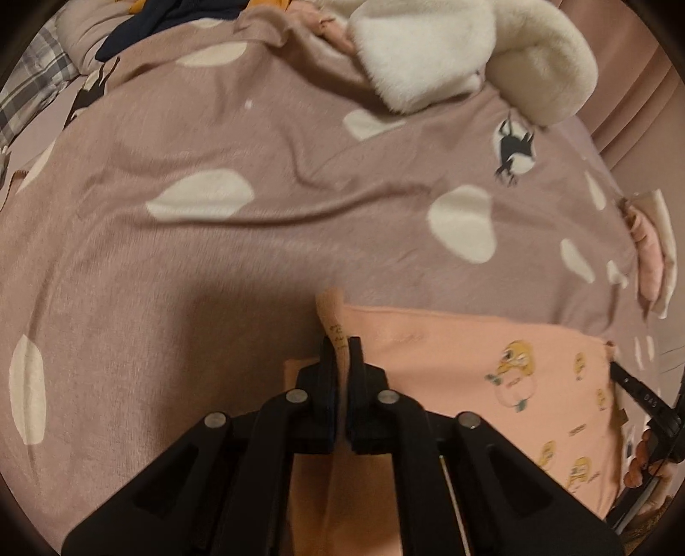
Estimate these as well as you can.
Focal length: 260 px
Can you tell how far the spot at pixel column 487, row 202 is from the camera? About 19.1cm
Can you tell how far the spot at pixel column 405, row 254 is from the camera? About 16.1cm
Can you tell how far the spot at pixel column 177, row 176 is from the camera? About 13.7cm
